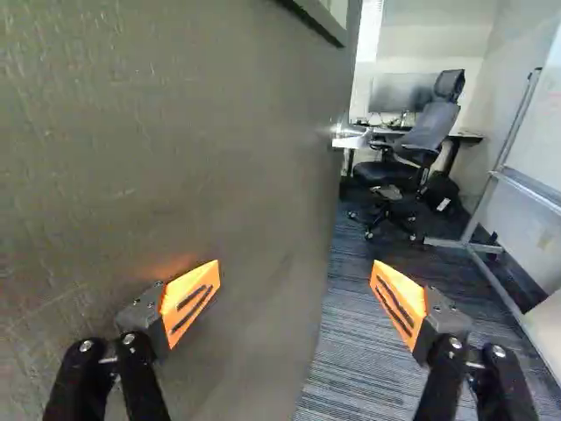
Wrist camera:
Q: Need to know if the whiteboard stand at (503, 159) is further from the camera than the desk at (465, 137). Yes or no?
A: No.
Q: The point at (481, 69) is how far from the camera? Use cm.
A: 208 cm.
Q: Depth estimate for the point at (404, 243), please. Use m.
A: 1.74 m.
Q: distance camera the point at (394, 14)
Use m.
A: 2.06 m.
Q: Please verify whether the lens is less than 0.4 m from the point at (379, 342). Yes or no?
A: No.
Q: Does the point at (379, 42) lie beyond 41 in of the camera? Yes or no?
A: Yes.
